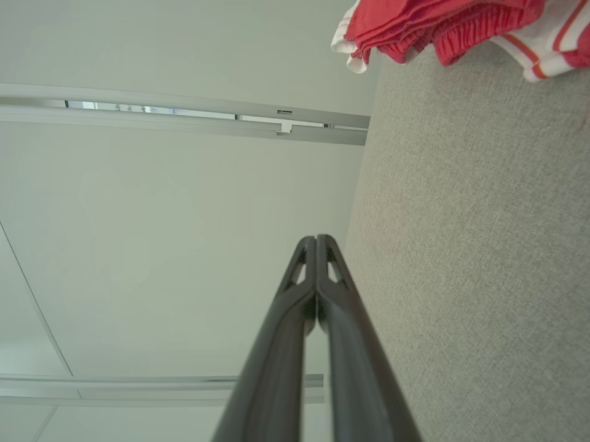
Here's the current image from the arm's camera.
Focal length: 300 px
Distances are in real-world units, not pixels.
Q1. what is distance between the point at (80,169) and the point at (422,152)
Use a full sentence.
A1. The direct distance between the point at (80,169) and the point at (422,152) works out to 78.7cm.

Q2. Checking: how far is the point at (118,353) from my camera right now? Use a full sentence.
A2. From the viewpoint of this photo, the point at (118,353) is 106.1cm away.

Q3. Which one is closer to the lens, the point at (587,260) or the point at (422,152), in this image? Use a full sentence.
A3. Of the point at (587,260) and the point at (422,152), nearest the camera position is the point at (587,260).

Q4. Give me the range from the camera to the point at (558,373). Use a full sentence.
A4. The point at (558,373) is at a depth of 14.1cm.

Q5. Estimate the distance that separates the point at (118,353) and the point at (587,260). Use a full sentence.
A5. The direct distance between the point at (118,353) and the point at (587,260) works out to 127.3cm.

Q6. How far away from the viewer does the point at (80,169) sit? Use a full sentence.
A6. In this image, the depth of the point at (80,169) is roughly 73.5cm.

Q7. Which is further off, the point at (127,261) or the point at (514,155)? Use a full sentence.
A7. Between the point at (127,261) and the point at (514,155), the greater distance from the camera belongs to the point at (127,261).

